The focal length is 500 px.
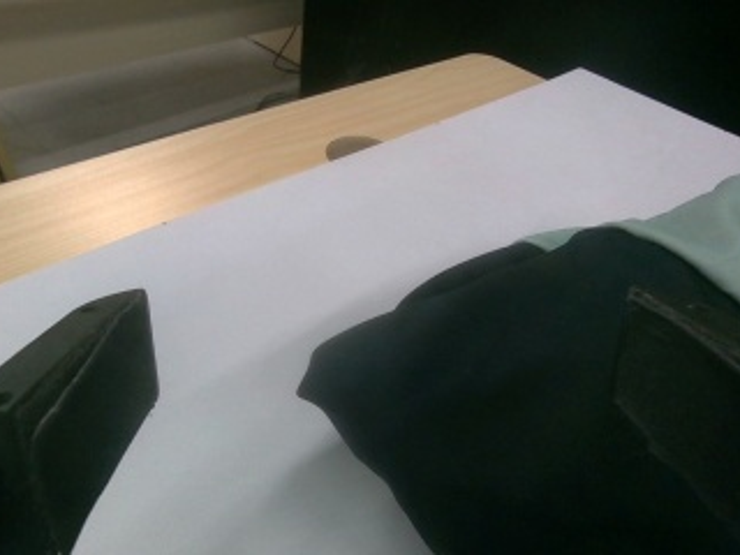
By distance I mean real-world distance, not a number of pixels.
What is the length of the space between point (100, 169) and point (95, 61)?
3.771 feet

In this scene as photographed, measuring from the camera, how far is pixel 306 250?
0.232 meters

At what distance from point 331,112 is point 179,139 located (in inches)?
4.60

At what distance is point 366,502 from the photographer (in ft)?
0.512

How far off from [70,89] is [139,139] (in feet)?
1.207

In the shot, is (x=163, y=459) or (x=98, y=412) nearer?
(x=98, y=412)

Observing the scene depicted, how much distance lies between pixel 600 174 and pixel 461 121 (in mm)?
95

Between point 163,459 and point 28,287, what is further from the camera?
point 28,287

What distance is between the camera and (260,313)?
0.202 m

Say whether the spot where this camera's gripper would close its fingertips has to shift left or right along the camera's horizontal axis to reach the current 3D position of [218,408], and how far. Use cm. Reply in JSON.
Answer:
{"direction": "left", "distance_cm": 5.3}

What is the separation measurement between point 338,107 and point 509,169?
5.65 inches

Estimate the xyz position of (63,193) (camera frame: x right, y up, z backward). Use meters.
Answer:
(-0.170, 0.047, -0.264)

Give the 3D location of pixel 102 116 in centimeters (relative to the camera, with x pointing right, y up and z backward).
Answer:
(-81.7, 49.2, -146.7)

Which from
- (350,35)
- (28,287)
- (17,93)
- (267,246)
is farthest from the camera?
(17,93)

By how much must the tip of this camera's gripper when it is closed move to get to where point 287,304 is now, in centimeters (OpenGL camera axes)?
(-3.5, -0.4, -9.4)

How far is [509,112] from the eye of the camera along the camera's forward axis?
0.372 meters

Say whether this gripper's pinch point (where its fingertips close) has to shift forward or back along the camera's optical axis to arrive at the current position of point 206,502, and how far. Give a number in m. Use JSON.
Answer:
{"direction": "forward", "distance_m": 0.033}

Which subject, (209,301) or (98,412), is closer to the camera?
(98,412)

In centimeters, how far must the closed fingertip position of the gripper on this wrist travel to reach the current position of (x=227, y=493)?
8.2

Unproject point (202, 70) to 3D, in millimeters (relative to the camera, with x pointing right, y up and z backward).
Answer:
(-612, 754, -1778)

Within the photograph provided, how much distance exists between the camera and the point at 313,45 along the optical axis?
1.225 metres

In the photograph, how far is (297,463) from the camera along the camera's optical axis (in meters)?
0.161

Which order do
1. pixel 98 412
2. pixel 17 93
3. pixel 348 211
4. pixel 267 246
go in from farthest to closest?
pixel 17 93 → pixel 348 211 → pixel 267 246 → pixel 98 412

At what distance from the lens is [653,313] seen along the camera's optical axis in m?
0.085

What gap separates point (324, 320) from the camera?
0.205m

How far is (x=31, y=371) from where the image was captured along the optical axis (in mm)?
63

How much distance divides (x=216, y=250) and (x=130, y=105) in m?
1.585
